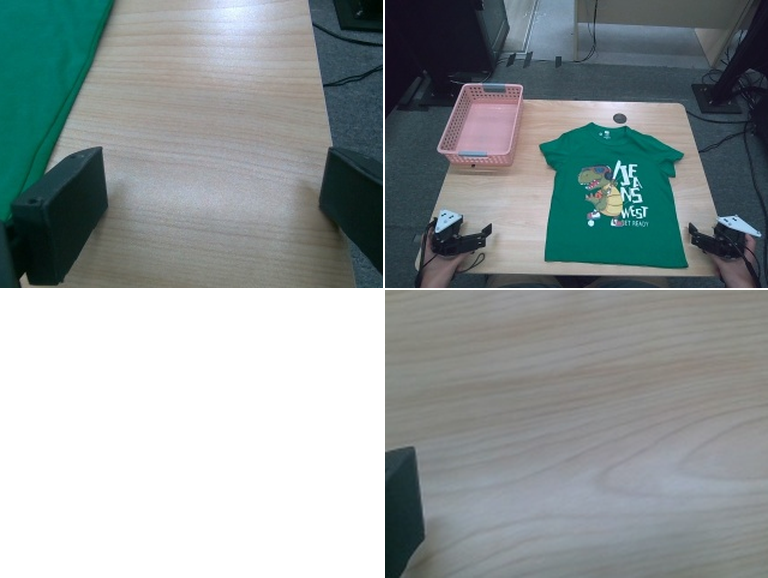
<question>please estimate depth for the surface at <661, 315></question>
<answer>17 centimeters</answer>
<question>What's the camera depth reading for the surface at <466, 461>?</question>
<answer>12 centimeters</answer>
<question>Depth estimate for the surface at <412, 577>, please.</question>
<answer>10 centimeters</answer>
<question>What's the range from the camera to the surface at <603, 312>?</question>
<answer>16 centimeters</answer>
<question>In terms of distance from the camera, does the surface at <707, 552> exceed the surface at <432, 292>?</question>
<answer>No</answer>
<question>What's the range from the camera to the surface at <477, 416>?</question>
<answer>13 centimeters</answer>
